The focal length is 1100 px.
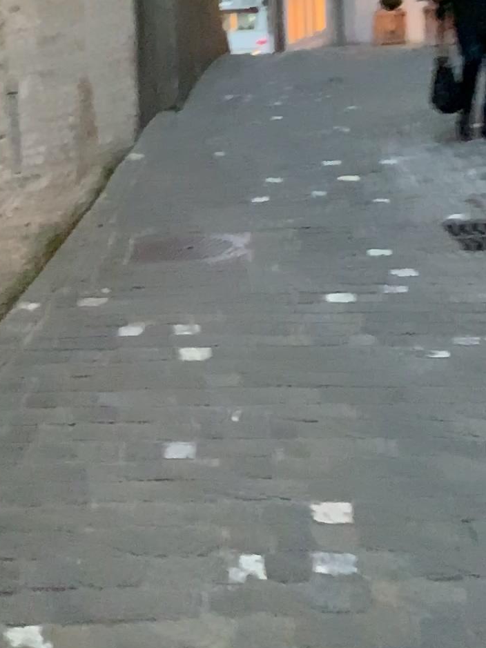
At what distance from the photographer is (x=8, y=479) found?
262 centimetres

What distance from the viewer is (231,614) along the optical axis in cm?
211

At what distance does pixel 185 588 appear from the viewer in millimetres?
2196

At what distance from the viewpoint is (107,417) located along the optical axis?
2.97m

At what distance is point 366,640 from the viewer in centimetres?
205

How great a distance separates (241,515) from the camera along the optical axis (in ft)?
8.09

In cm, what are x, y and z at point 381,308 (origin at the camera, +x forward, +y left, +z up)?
(380, -47, 5)

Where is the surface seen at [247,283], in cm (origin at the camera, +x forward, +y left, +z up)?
(411, -2, 15)

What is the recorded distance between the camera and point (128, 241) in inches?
188

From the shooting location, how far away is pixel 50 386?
3188mm

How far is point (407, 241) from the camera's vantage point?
4.59 m
